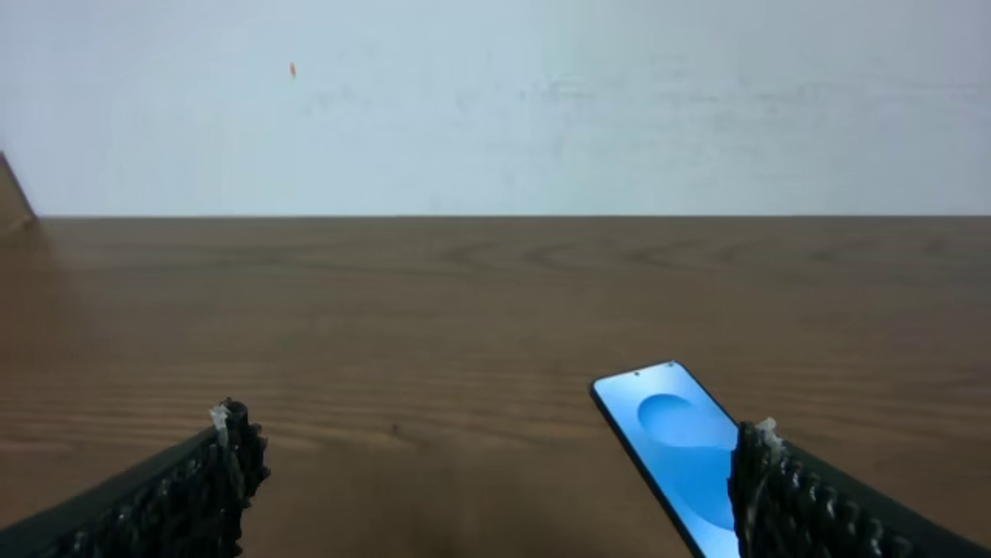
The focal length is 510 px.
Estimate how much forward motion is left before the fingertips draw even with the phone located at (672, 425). 18.0 cm
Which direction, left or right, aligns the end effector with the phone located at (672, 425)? right
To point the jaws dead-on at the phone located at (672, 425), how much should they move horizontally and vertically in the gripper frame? right by 11.2 cm, then down by 15.6 cm
